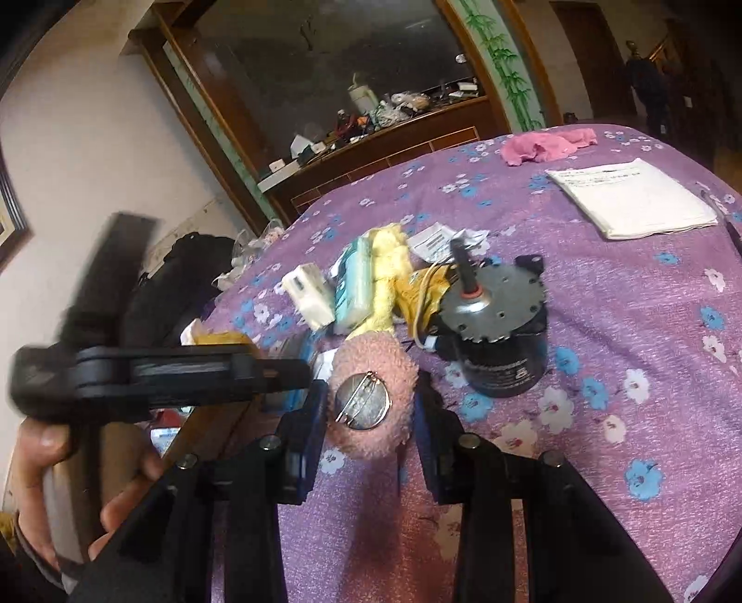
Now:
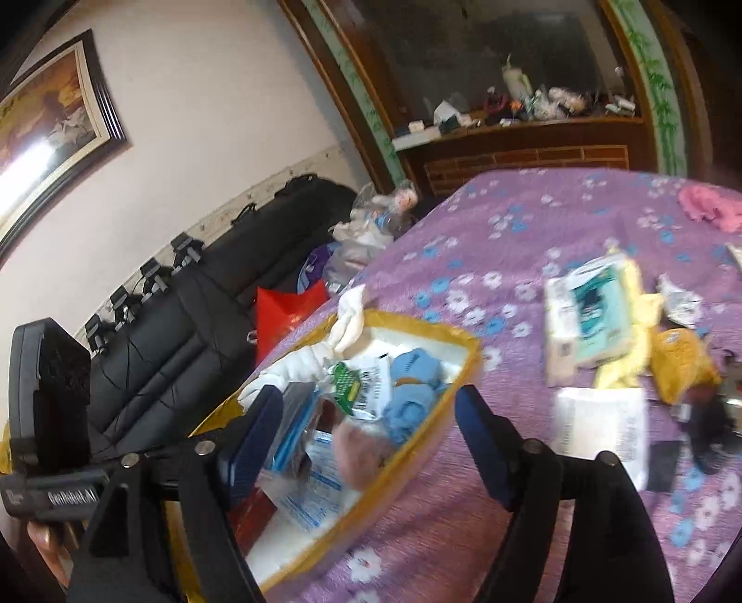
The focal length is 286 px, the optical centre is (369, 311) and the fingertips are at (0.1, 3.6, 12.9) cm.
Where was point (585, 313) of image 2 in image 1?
[338, 286]
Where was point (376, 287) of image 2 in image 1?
[214, 321]
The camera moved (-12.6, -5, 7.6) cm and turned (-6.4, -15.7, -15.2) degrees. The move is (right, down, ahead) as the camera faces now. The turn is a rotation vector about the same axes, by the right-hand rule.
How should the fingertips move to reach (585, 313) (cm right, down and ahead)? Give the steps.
In image 1: (338, 286)
Lens distortion: too large to triangulate
Depth by eye ≈ 18.5 cm
Right of the camera ≈ 17.7 cm
Down from the camera ≈ 0.1 cm
Offset = (right, down, depth) - fingertips = (17.7, 0.1, 18.5) - (0.1, 3.6, 12.9) = (17.6, -3.5, 5.6) cm
Would the fingertips close on that exact spot? no
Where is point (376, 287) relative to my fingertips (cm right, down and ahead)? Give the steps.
In image 1: (214, 321)
Lens distortion: too large to triangulate
Depth by eye ≈ 38.6 cm
Right of the camera = (x - centre x) * depth / focal length = (376 - 369) * 38.6 / 286 = 0.9 cm
Down from the camera = (y - centre y) * depth / focal length = (287 - 311) * 38.6 / 286 = -3.2 cm
Offset = (right, down, depth) - fingertips = (0.9, -3.2, 38.6) - (0.1, 3.6, 12.9) = (0.8, -6.8, 25.7) cm
Would the fingertips close on that exact spot? no
